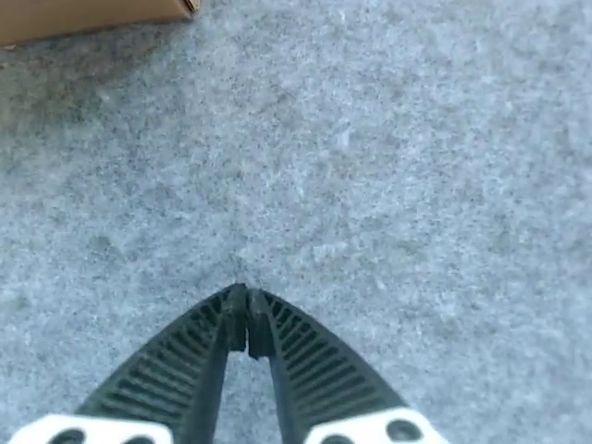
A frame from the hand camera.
| depth of the surface at (247, 293) | 122mm. |
| the surface at (22, 185) vs the surface at (351, 99) nearer | The surface at (351, 99). |
| estimated 3D distance, the surface at (38, 301) to the surface at (22, 185) | 44mm. |
| the surface at (334, 127) camera range | 138mm. |
| the surface at (171, 69) depth | 153mm. |
